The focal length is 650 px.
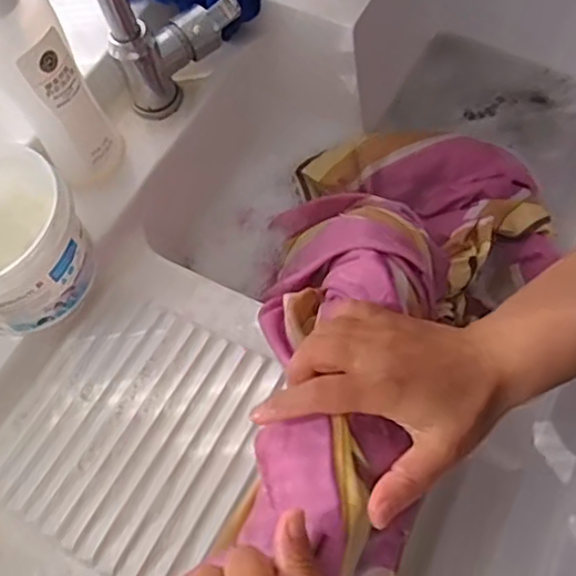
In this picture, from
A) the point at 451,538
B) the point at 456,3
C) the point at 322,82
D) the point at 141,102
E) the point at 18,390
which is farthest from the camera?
the point at 456,3

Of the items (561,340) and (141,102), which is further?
(141,102)

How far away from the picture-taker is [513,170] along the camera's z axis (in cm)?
67.9

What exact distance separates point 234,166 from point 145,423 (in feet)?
1.053

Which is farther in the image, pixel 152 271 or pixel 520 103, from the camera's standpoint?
pixel 520 103

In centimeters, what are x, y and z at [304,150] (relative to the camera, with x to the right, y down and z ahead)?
(1.9, -15.7, 72.9)

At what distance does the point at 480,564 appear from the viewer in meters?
0.431

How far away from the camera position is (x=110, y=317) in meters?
0.564

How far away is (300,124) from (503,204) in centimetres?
23.7

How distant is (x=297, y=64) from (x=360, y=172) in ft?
0.433

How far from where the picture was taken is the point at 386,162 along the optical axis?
70.2 centimetres

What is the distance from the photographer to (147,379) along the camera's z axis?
1.741 ft

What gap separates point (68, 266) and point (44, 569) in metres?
0.216

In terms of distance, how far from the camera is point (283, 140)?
2.377 ft

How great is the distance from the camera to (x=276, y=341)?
470 millimetres

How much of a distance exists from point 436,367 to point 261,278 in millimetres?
314

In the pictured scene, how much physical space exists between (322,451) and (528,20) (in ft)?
1.981

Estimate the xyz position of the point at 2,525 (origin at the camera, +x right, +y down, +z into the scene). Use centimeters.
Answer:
(-20.7, 17.2, 49.6)

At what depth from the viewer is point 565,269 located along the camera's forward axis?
1.266 feet

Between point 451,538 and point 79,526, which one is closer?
point 451,538

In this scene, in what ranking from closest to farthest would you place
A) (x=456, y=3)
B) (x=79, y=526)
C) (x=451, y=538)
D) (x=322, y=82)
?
1. (x=451, y=538)
2. (x=79, y=526)
3. (x=322, y=82)
4. (x=456, y=3)

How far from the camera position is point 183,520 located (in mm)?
482

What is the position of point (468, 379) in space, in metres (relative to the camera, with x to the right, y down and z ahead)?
(0.106, 0.053, 0.381)
